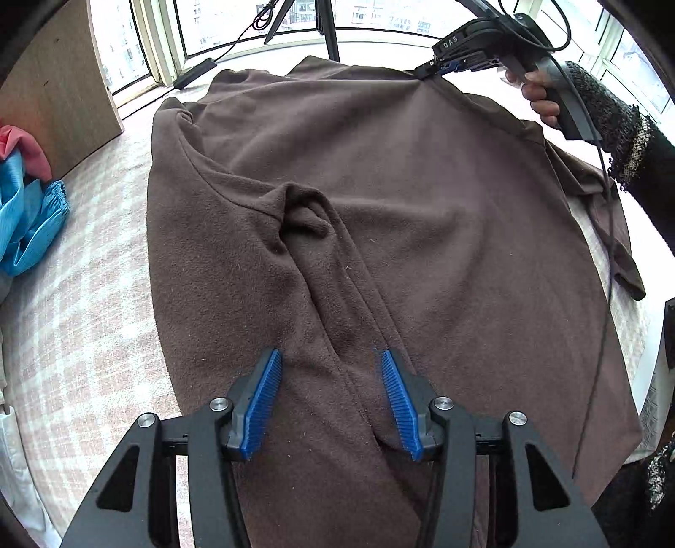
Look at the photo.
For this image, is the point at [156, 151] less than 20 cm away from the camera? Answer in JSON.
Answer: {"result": true}
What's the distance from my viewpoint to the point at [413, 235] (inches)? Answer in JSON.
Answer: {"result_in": 5.3}
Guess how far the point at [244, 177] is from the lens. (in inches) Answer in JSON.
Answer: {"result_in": 5.3}
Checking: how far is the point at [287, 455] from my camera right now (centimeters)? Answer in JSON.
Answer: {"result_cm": 8.6}
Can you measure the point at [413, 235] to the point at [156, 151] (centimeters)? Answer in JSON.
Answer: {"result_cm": 17.3}
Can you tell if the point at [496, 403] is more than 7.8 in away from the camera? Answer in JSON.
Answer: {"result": false}
